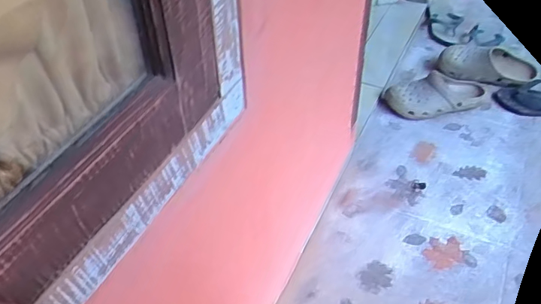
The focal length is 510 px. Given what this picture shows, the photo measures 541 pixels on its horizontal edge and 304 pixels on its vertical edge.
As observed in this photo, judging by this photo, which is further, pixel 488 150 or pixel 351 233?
pixel 488 150

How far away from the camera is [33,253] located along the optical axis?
34.4 centimetres

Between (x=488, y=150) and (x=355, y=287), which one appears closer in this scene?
(x=355, y=287)

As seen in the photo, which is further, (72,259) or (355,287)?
(355,287)

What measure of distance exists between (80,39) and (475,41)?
127.3 centimetres

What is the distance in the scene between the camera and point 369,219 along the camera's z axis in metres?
1.111

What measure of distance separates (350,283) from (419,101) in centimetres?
51.7

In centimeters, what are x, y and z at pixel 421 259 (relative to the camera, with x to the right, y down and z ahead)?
(31.0, 21.9, 103.5)

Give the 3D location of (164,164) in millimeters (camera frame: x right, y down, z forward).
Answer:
(-97, 11, 460)

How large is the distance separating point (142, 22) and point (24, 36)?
9.9 centimetres

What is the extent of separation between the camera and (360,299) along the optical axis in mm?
986

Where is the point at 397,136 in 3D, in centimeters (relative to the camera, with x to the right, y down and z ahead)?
(31.4, -3.8, 125.5)

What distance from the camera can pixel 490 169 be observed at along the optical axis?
1165 millimetres

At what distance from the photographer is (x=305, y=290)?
996 millimetres

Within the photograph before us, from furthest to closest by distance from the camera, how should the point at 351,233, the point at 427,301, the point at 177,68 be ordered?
the point at 351,233 > the point at 427,301 > the point at 177,68

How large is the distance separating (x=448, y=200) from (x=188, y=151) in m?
0.795

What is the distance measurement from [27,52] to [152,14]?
10.1 cm

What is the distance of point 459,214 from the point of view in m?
1.097

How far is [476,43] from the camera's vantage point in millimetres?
1390

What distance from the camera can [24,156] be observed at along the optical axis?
352 millimetres

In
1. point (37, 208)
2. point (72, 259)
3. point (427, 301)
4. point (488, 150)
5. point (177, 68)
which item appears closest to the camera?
point (37, 208)

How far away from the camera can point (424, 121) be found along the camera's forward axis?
1275mm

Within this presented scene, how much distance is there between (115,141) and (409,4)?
1.344 meters
